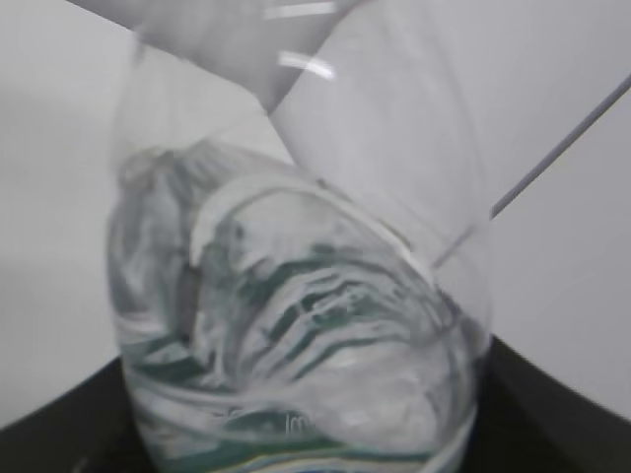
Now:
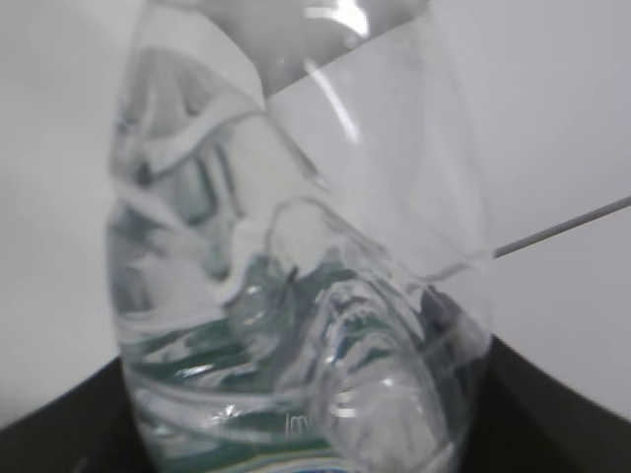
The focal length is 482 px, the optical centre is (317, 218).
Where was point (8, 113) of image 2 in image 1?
[37, 225]
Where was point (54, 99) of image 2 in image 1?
[74, 195]
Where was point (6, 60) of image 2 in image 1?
[19, 180]
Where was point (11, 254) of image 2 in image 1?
[80, 345]
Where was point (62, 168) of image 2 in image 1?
[101, 253]
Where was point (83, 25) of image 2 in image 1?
[77, 120]
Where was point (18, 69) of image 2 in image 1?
[32, 183]
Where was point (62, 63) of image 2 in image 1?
[70, 162]
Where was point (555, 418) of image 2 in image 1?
on the gripper
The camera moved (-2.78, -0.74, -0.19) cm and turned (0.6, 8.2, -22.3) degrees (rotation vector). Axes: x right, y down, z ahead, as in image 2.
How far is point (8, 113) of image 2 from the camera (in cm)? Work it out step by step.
Same point in image 1: (37, 225)
Lens distortion: small
Corrected for the turn = (37, 225) rotated by (-0.6, -8.2, 22.3) degrees = (-42, 99)
Shift in x = -42 − 8 = -50 px
Pixels from centre = -42 − 317 = -359 px
Depth = (focal length × move right − pixels from centre × move ahead) / shift = (482 × (-2.78) − (-359) × (-0.19)) / (-50) = (-1339.96 − 68.21) / (-50) = -1408.17 / (-50) = 28.2 cm
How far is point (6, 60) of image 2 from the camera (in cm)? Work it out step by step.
Same point in image 1: (19, 180)
Lens distortion: small
Corrected for the turn = (19, 180) rotated by (-0.6, -8.2, 22.3) degrees = (-42, 46)
Shift in x = -42 − 6 = -48 px
Pixels from centre = -42 − 317 = -359 px
Depth = (focal length × move right − pixels from centre × move ahead) / shift = (482 × (-2.78) − (-359) × (-0.19)) / (-48) = (-1339.96 − 68.21) / (-48) = -1408.17 / (-48) = 29.3 cm
